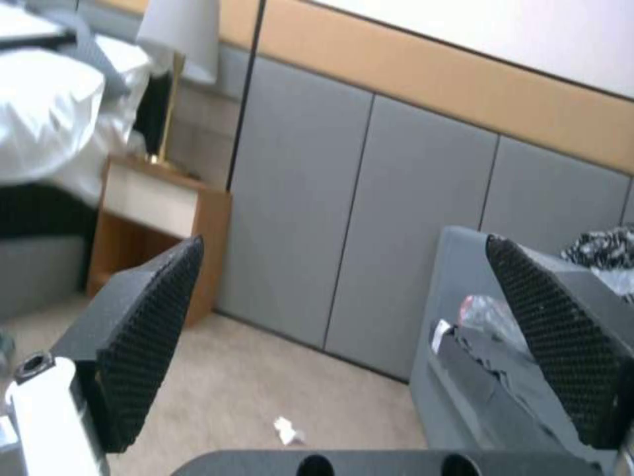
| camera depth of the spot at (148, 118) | 1.4 meters |
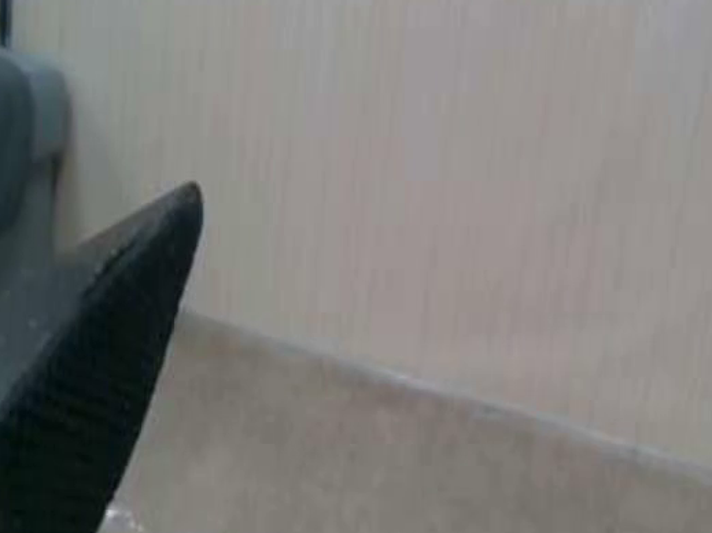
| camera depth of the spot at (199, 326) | 1.2 meters |
